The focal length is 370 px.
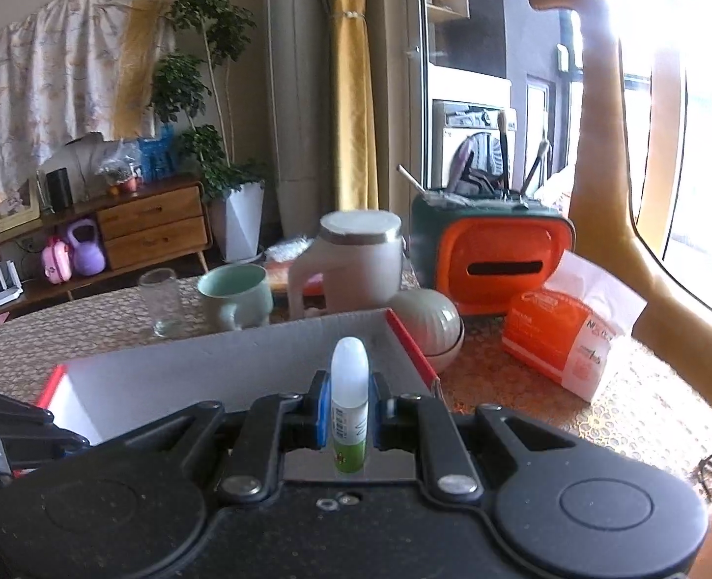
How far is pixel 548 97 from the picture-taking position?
2.009 meters

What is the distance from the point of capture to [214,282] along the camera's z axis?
42.0 centimetres

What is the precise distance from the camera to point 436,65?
4.623ft

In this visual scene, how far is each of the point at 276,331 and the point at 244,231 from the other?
1.571 metres

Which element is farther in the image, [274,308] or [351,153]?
[351,153]

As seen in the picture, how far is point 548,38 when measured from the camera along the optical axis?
1780 millimetres

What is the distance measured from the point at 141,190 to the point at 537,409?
1.751 meters

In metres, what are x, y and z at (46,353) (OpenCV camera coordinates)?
(-0.451, 0.091, 0.386)

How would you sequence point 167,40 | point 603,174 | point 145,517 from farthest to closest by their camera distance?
point 167,40 > point 603,174 > point 145,517

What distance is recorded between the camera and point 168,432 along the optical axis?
74 mm

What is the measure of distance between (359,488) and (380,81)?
164.5 cm

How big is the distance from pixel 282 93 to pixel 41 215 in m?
1.374

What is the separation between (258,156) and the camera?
171.8 centimetres

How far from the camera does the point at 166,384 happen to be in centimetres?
24.8

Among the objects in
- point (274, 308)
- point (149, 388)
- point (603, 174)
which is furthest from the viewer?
point (603, 174)

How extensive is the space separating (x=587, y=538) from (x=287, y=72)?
5.766ft

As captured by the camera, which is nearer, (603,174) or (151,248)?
(603,174)

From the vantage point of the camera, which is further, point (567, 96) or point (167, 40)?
point (567, 96)

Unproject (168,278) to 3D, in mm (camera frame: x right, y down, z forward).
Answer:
(-242, -15, 429)

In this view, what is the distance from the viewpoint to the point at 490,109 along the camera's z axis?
1710mm

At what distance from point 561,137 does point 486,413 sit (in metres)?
2.791

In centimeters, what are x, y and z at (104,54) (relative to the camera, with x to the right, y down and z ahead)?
(-118.3, -111.9, 115.6)

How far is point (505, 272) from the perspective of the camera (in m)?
0.394
